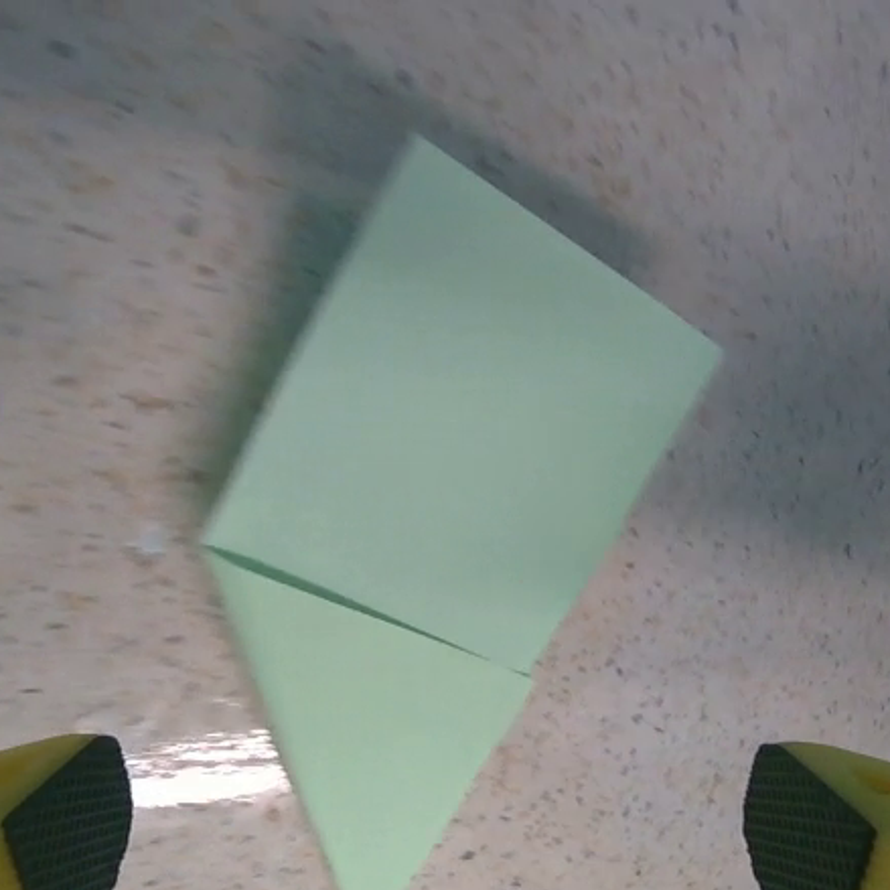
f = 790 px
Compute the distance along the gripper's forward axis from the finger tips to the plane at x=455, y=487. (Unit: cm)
9.4

